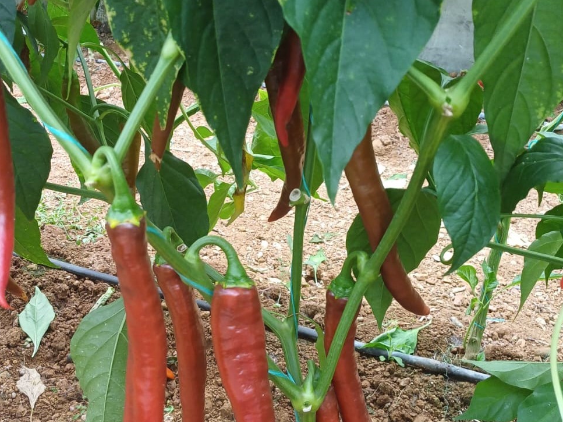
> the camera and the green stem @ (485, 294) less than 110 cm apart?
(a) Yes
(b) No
(a)
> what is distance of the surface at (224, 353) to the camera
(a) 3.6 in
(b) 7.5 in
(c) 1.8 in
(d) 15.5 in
(d)
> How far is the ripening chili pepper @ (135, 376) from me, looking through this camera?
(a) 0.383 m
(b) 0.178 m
(a)
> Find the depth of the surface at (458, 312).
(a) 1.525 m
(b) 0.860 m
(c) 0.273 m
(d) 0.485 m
(b)
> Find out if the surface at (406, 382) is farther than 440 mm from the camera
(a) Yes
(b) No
(a)
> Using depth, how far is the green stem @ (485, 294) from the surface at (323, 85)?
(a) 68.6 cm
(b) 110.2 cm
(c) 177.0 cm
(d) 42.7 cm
(d)
